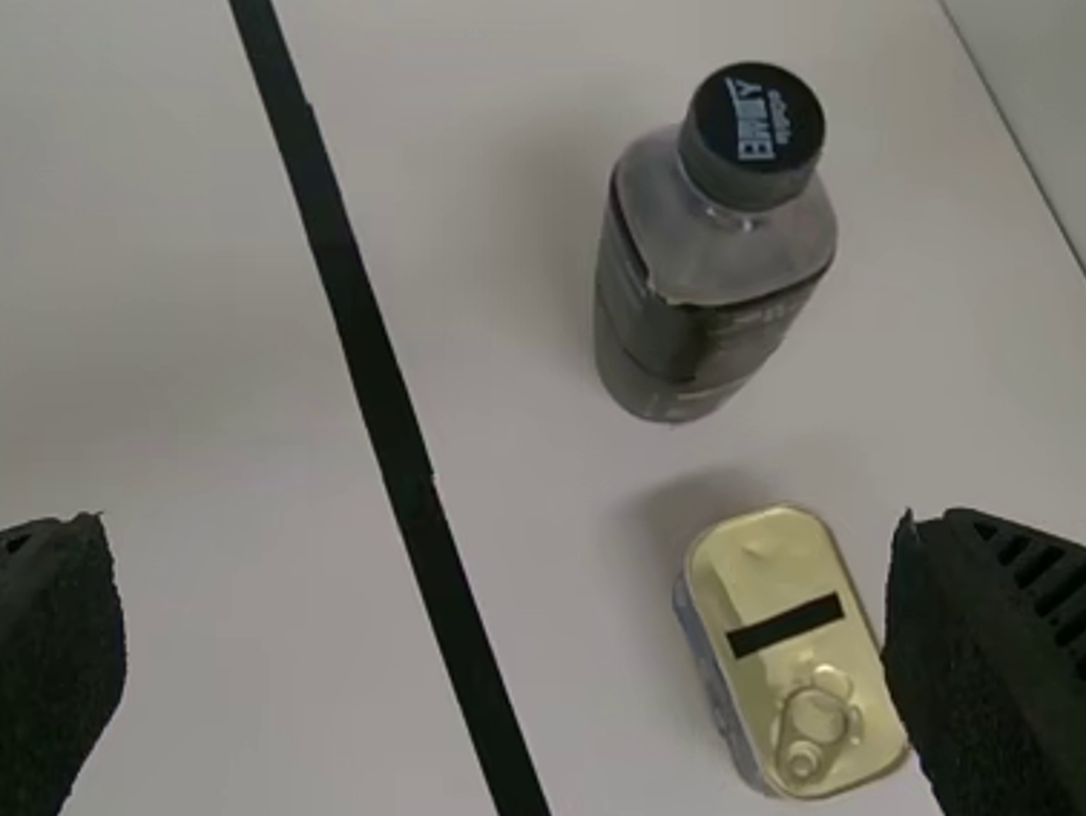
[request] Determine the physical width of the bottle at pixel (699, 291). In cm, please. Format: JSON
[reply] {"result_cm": 7.5}
